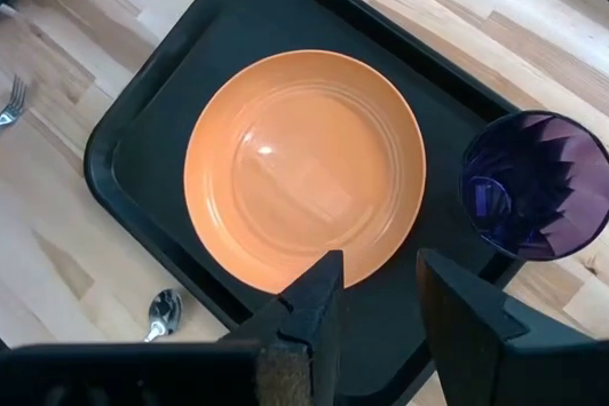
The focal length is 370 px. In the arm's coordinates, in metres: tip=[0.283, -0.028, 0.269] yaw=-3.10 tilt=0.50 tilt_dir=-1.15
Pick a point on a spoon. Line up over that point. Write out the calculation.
Spoon: at (165, 308)
Where the gripper would land: (413, 247)
Error right in the image ≈ -0.266 m
Error up in the image ≈ -0.067 m
Image right, in the arm's axes = (cos(yaw), sin(yaw)) = (cos(-3.10), sin(-3.10)) = (-0.999, -0.042)
Image up, in the arm's axes = (-sin(yaw), cos(yaw)) = (0.042, -0.999)
Move = error right × image right + error up × image up = -0.266 × (-0.999, -0.042) + (-0.067) × (0.042, -0.999) = (0.263, 0.078) m
New position = tip + move = (0.283, -0.028) + (0.263, 0.078) = (0.546, 0.050) m
Distance to move = √(0.263² + 0.078²) = 0.274 m
Lined up already (within 0.02 m)? 0.274 ≥ 0.02, so no
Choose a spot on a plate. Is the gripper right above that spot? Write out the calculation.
Plate: at (305, 161)
Where the gripper would land: (413, 247)
Error right in the image ≈ -0.114 m
Error up in the image ≈ 0.093 m
Image right, in the arm's axes = (cos(yaw), sin(yaw)) = (cos(-3.10), sin(-3.10)) = (-0.999, -0.042)
Image up, in the arm's axes = (-sin(yaw), cos(yaw)) = (0.042, -0.999)
Move = error right × image right + error up × image up = -0.114 × (-0.999, -0.042) + 0.093 × (0.042, -0.999) = (0.118, -0.088) m
New position = tip + move = (0.283, -0.028) + (0.118, -0.088) = (0.401, -0.116) m
Distance to move = √(0.118² + (-0.088)²) = 0.147 m
Lined up (within 0.02 m)? 0.147 ≥ 0.02, so no
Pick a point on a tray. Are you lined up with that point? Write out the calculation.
Tray: at (234, 29)
Where the gripper would land: (413, 247)
Error right in the image ≈ -0.204 m
Error up in the image ≈ 0.255 m
Image right, in the arm's axes = (cos(yaw), sin(yaw)) = (cos(-3.10), sin(-3.10)) = (-0.999, -0.042)
Image up, in the arm's axes = (-sin(yaw), cos(yaw)) = (0.042, -0.999)
Move = error right × image right + error up × image up = -0.204 × (-0.999, -0.042) + 0.255 × (0.042, -0.999) = (0.215, -0.246) m
New position = tip + move = (0.283, -0.028) + (0.215, -0.246) = (0.498, -0.274) m
Distance to move = √(0.215² + (-0.246)²) = 0.327 m
Lined up (within 0.02 m)? 0.327 ≥ 0.02, so no
